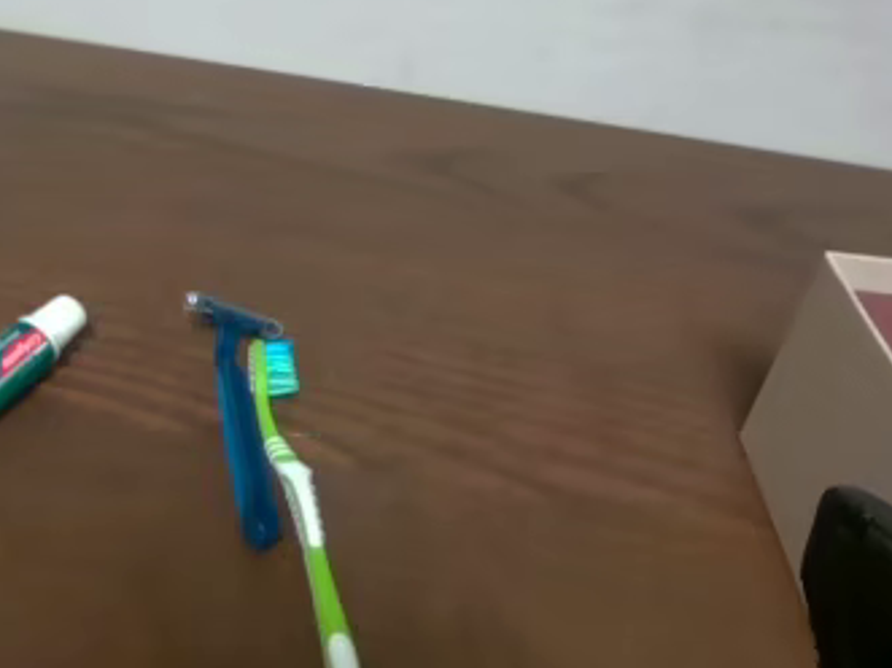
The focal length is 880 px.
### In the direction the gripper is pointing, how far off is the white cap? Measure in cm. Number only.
22.4

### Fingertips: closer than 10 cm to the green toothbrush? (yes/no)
No.

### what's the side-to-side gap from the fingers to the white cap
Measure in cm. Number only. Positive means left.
12.2

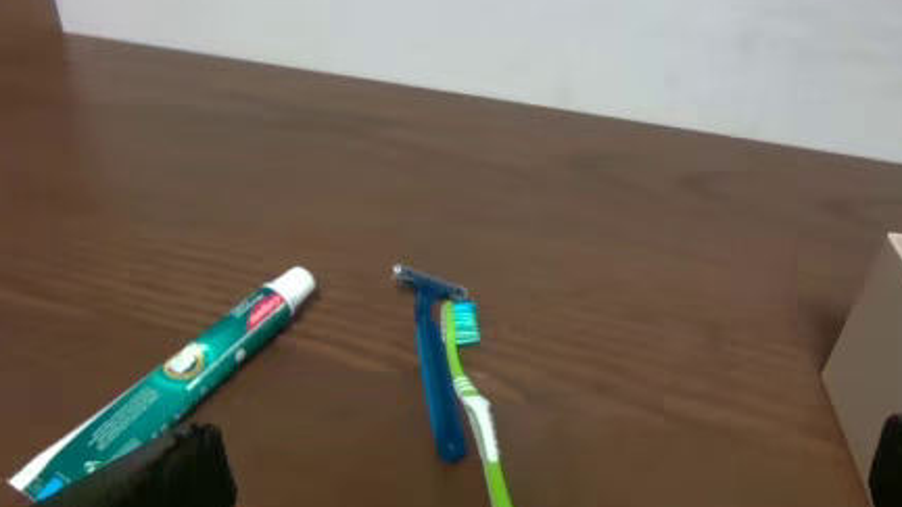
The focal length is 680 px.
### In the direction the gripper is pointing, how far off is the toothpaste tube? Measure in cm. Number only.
13.9

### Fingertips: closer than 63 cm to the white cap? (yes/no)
Yes.

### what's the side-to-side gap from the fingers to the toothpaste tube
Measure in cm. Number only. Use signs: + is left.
16.2

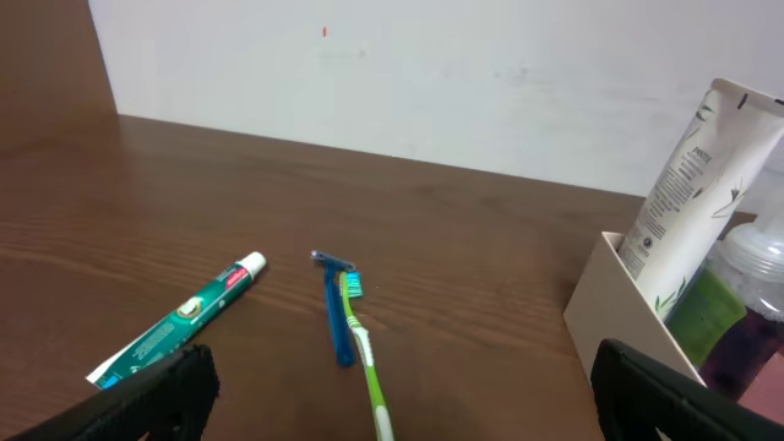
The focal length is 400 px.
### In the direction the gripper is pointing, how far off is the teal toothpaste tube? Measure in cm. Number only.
14.7

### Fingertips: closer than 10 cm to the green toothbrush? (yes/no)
No.

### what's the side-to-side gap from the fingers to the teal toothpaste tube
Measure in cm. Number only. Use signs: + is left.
15.8

